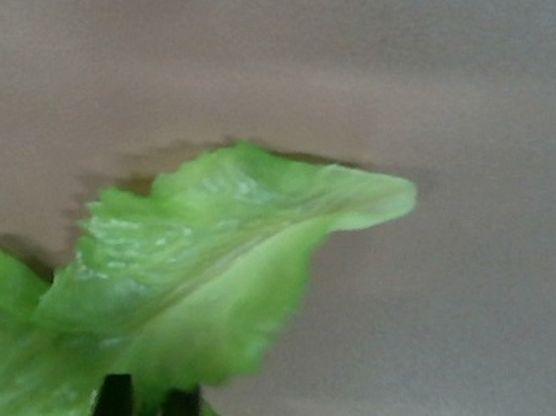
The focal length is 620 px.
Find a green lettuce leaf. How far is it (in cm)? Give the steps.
Position in the image: (182, 283)
Edge pixels: (88, 220), (160, 402)
Size in the image = sqrt((160 - 88)**2 + (402 - 220)**2) = 196 px
Real size ~ 4.7 cm
Distance from the camera = focal length * real size / size in the image = 620 * 4.7 / 196 = 14.9 cm
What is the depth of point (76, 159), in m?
0.143
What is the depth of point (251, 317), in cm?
14.8
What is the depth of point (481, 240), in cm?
15.1
